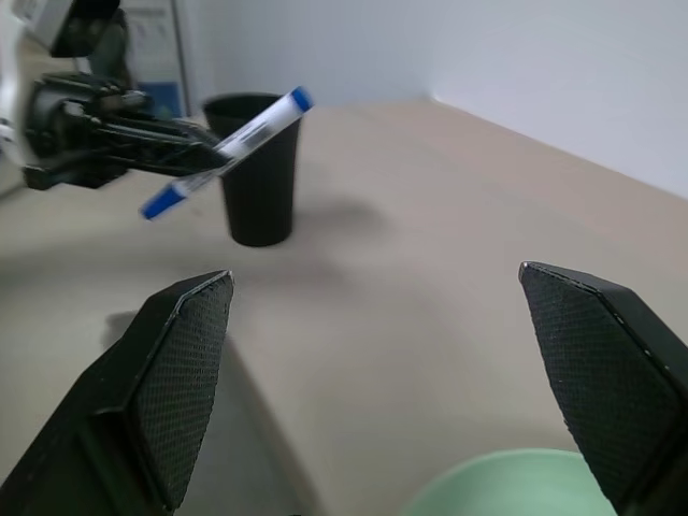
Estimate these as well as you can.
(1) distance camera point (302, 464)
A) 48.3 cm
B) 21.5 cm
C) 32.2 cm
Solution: B)
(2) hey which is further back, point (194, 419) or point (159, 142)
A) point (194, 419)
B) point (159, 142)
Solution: B)
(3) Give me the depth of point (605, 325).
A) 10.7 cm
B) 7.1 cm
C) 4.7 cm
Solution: B)
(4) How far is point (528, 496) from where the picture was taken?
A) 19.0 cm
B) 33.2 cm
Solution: A)
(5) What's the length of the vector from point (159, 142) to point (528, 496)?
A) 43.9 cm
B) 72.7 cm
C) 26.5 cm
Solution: C)
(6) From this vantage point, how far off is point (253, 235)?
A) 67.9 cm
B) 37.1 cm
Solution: B)
